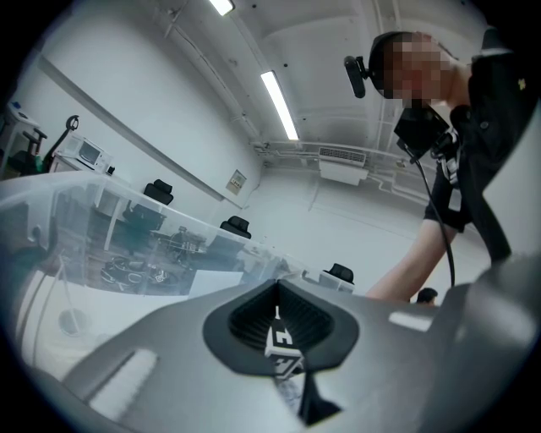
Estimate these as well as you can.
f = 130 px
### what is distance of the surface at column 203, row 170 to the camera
2.39 meters.

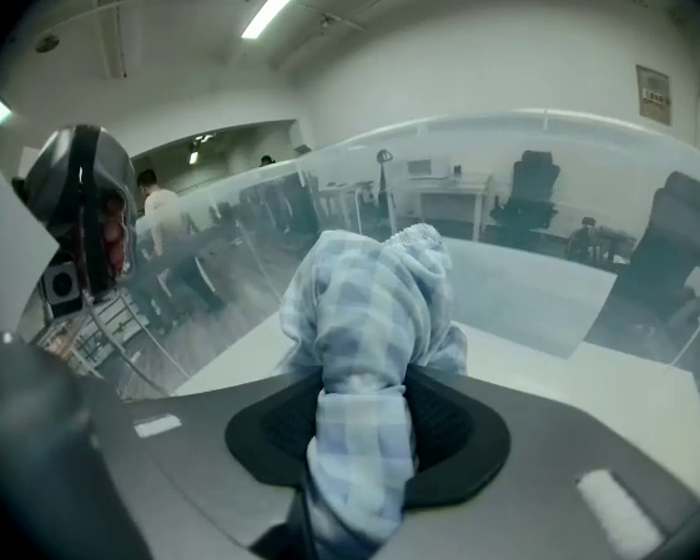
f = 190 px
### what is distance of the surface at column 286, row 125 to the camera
3.19 meters.

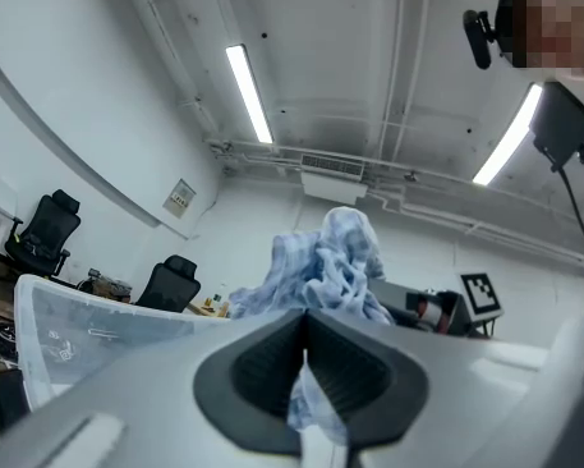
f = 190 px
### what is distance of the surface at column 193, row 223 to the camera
3.34 meters.

